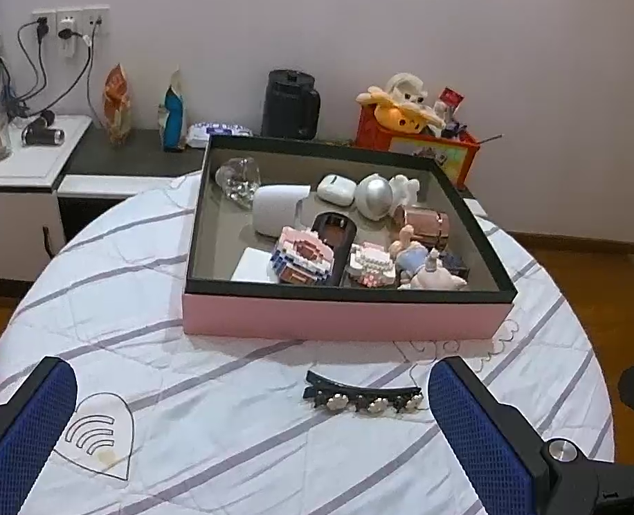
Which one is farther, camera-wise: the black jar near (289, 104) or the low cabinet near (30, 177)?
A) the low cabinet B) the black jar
B)
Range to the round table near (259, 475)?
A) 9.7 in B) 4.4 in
A)
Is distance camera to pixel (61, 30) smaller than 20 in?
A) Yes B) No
B)
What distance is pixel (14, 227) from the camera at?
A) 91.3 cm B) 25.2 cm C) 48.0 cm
A)
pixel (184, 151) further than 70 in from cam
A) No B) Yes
A)
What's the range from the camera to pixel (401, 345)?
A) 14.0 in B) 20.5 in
A)
